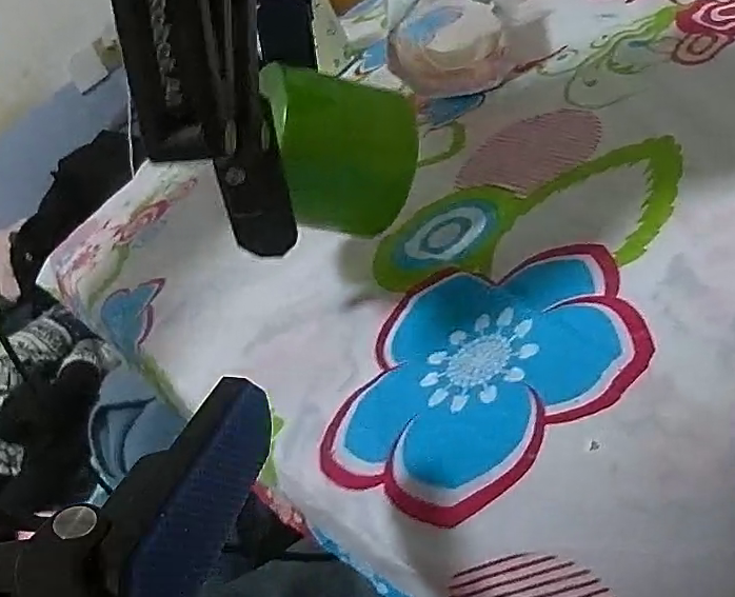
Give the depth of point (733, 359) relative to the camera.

Approximately 126 mm.

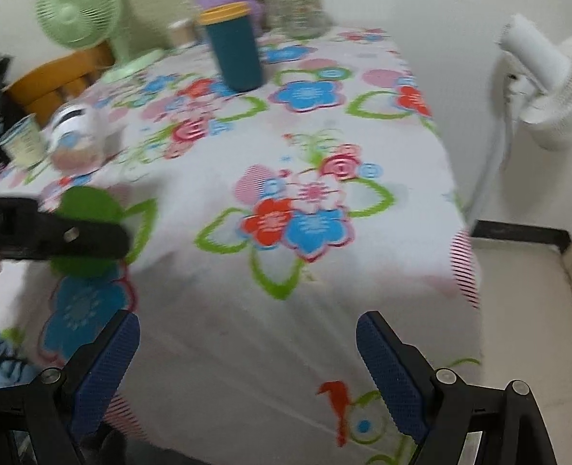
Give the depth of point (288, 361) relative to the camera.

Approximately 131 mm.

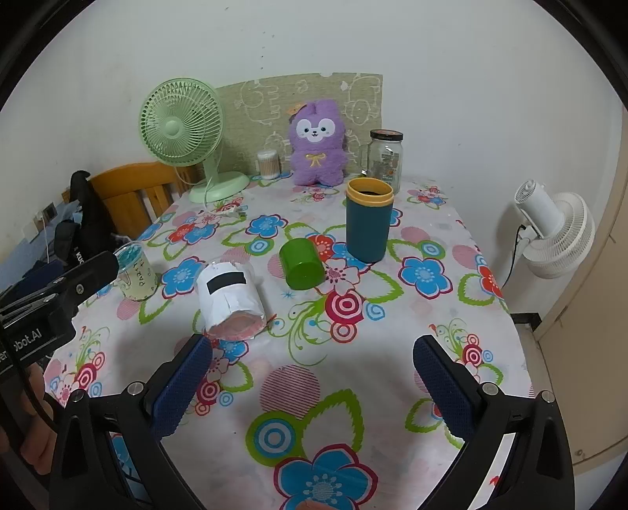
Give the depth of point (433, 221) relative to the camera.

Approximately 426 mm.

